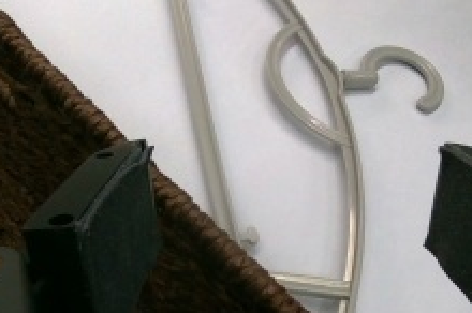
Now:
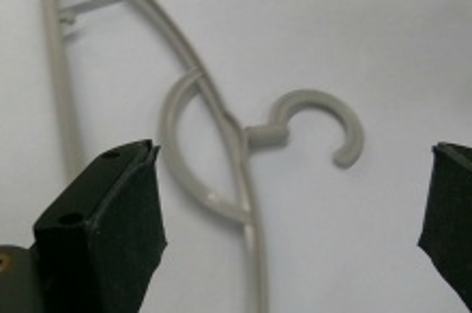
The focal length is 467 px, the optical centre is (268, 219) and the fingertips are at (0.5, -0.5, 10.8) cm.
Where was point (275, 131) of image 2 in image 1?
[366, 77]
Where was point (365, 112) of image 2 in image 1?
[445, 70]
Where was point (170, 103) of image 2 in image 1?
[274, 48]
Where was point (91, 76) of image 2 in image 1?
[205, 23]
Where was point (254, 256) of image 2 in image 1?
[351, 173]
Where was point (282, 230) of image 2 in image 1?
[374, 155]
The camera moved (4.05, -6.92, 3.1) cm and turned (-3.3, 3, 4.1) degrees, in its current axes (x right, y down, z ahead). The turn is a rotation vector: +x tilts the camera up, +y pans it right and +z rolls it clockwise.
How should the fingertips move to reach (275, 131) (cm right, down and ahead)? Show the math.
Same point in image 1: (366, 77)
Lens distortion: small
Corrected for the turn = (366, 77) rotated by (3.3, -3, -4.1) degrees = (331, 43)
Parallax in y = 43 - 131 = -88 px
Pixels from centre = 43 - 219 = -176 px
Depth = (focal length * move down - pixels from centre * move ahead) / parallax = (467 * (-6.92) - (-176) * 3.1) / (-88) = (-3231.64 - (-545.6)) / (-88) = -2686.04 / (-88) = 30.5 cm
Right of the camera = (x - centre x) * depth / focal length = (275 - 268) * 30.5 / 467 = 0.5 cm
Down from the camera = (y - centre y) * depth / focal length = (131 - 219) * 30.5 / 467 = -5.7 cm
From the fingertips = (right, down, depth) - fingertips = (0.5, -5.7, 30.5) - (0.5, -0.5, 10.8) = (0.0, -5.2, 19.7) cm
Is that point where the fingertips would close? no
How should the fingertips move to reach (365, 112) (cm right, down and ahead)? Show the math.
Same point in image 1: (445, 70)
Lens distortion: small
Corrected for the turn = (445, 70) rotated by (3.3, -3, -4.1) degrees = (409, 31)
Parallax in y = 31 - 112 = -81 px
Pixels from centre = 31 - 219 = -188 px
Depth = (focal length * move down - pixels from centre * move ahead) / parallax = (467 * (-6.92) - (-188) * 3.1) / (-81) = (-3231.64 - (-582.8)) / (-81) = -2648.84 / (-81) = 32.7 cm
Right of the camera = (x - centre x) * depth / focal length = (365 - 268) * 32.7 / 467 = 6.8 cm
Down from the camera = (y - centre y) * depth / focal length = (112 - 219) * 32.7 / 467 = -7.5 cm
From the fingertips = (right, down, depth) - fingertips = (6.8, -7.5, 32.7) - (0.5, -0.5, 10.8) = (6.3, -7.0, 21.9) cm
Is that point where the fingertips would close? no
